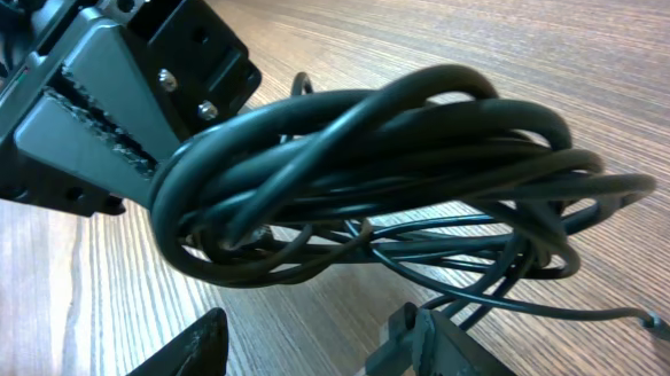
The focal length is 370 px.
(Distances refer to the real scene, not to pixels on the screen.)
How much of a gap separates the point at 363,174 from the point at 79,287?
0.372m

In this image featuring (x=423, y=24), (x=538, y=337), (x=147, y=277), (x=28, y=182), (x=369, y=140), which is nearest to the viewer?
(x=369, y=140)

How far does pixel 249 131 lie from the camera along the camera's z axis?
59 millimetres

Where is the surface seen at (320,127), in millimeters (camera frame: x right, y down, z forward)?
(-2, -10, 60)

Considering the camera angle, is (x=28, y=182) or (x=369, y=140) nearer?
(x=369, y=140)

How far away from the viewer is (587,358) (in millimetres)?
167

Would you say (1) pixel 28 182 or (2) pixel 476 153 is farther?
(1) pixel 28 182

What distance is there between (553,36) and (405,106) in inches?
11.86

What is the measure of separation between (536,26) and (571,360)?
0.256m

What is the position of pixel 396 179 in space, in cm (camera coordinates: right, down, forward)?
(1.0, -0.1, 6.4)

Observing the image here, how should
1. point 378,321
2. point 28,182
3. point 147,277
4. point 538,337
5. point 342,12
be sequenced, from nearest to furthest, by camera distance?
point 28,182, point 538,337, point 378,321, point 147,277, point 342,12

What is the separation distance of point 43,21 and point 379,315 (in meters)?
0.207

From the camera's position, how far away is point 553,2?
1.027 feet

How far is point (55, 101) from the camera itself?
0.354 ft

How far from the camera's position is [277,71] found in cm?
42.1

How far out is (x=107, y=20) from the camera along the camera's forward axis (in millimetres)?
109

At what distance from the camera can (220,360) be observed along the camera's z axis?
8.6 cm

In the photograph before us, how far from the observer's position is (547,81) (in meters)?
0.267

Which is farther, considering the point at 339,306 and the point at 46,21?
the point at 339,306

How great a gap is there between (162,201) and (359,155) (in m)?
0.035

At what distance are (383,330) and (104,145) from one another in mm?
166

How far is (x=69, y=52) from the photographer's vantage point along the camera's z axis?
109mm

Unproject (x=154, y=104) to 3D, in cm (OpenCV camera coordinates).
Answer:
(-5.1, -2.4, 10.4)
